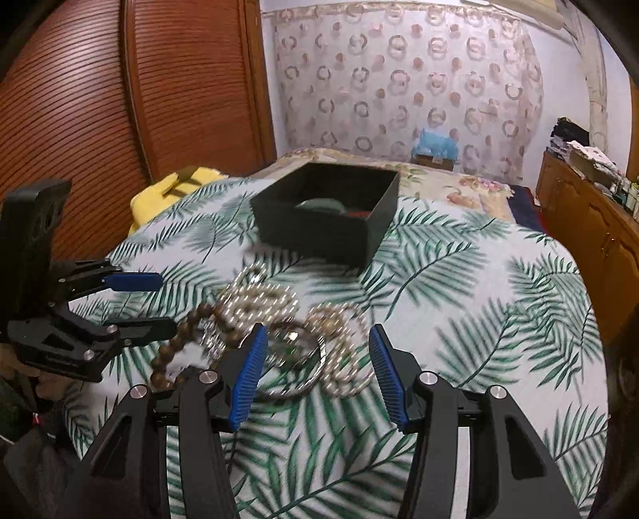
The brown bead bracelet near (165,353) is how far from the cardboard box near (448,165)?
approximately 198.0 cm
